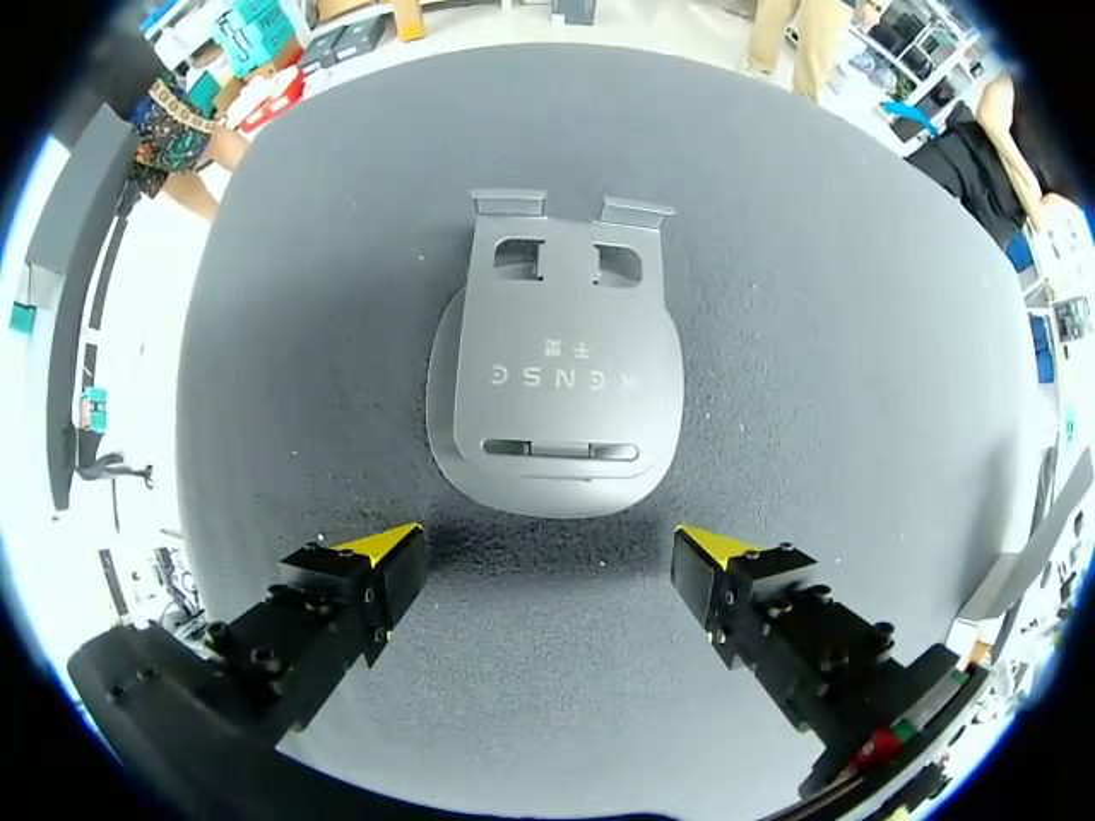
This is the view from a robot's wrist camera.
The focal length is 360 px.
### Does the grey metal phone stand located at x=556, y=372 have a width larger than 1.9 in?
Yes.

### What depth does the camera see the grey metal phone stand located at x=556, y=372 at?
9.7 cm.

